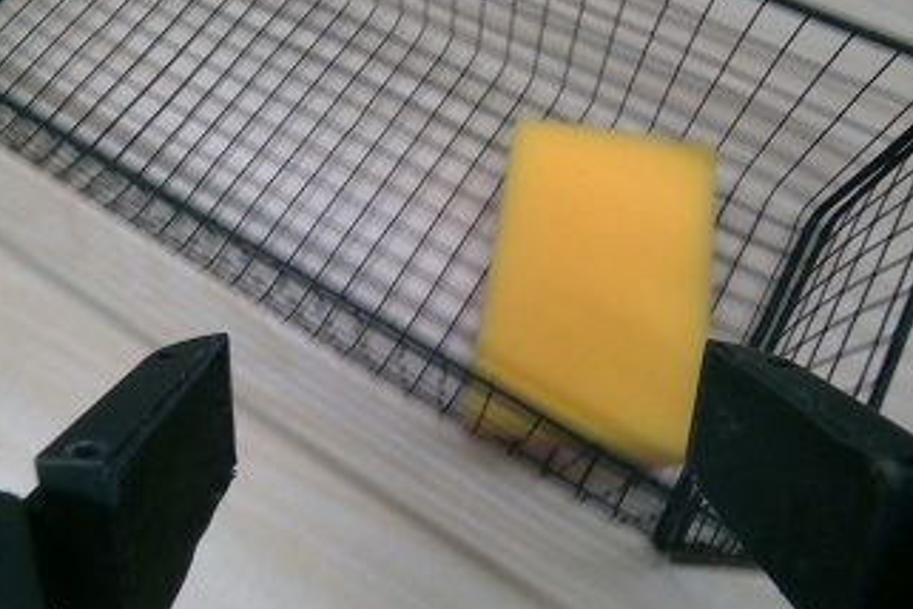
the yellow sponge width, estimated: 0.068 m
